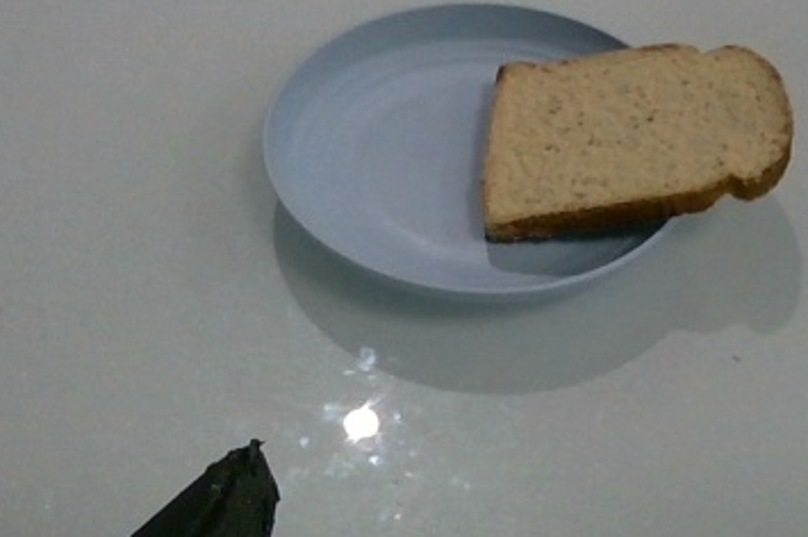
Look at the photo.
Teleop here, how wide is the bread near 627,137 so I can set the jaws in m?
0.135 m

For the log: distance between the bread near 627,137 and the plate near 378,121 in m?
0.128 m

